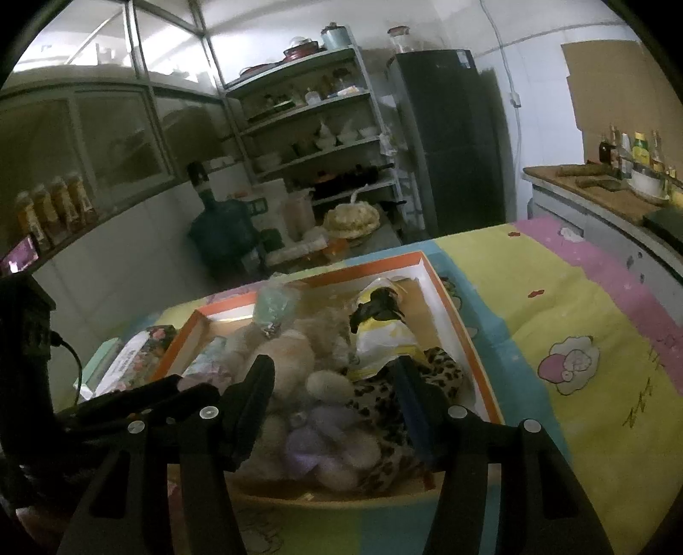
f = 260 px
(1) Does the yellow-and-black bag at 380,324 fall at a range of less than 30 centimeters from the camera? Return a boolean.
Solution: true
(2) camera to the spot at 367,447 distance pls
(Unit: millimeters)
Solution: about 115 millimeters
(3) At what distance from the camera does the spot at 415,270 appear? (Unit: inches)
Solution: about 10.9 inches
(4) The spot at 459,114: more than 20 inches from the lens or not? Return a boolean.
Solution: true
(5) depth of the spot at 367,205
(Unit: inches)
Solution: about 45.9 inches
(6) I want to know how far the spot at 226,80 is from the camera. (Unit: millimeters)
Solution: about 1545 millimeters
